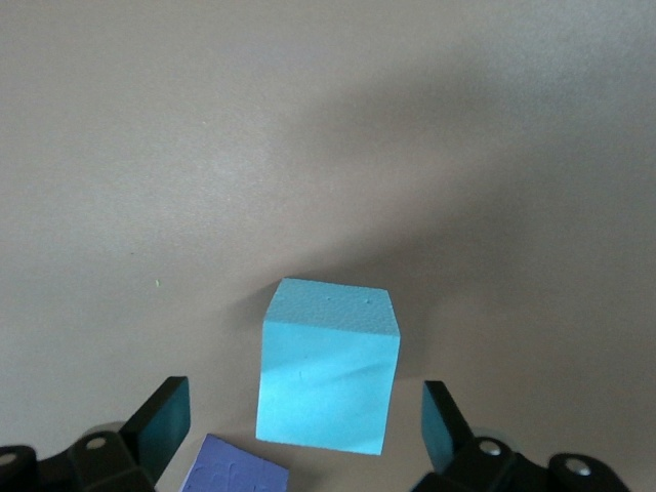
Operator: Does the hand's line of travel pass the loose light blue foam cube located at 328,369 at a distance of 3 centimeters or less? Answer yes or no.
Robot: yes
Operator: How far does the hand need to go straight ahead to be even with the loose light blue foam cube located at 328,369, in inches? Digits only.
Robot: 0.4
